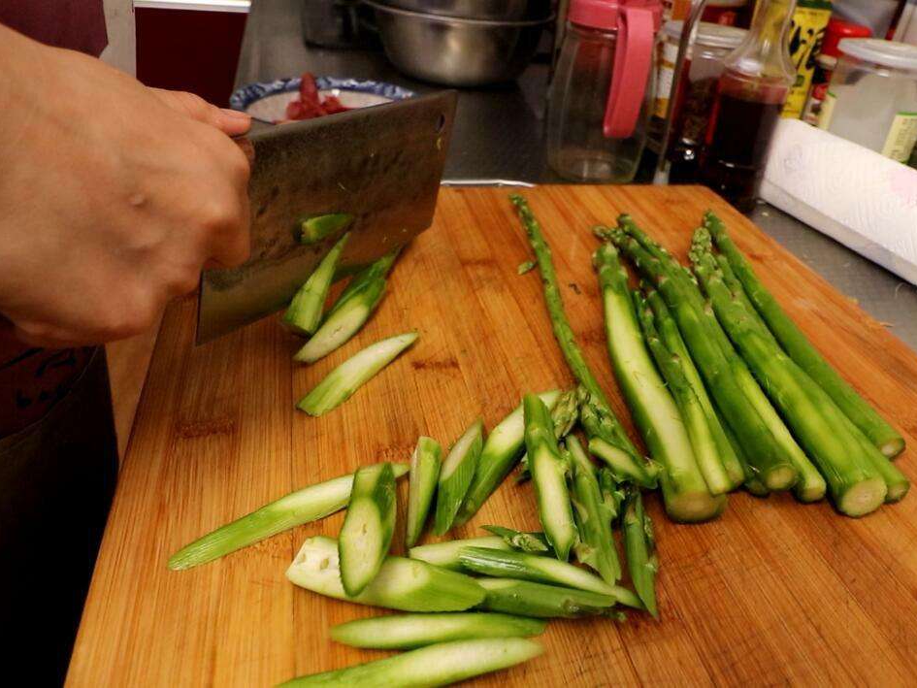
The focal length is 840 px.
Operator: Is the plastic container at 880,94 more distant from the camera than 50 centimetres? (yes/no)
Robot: yes
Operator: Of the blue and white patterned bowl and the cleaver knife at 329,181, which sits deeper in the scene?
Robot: the blue and white patterned bowl
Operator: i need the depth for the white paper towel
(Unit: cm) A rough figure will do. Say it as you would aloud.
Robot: sixty-one centimetres
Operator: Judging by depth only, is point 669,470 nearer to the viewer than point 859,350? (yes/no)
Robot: yes
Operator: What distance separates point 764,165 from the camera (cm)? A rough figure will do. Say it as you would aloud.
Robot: seventy-two centimetres
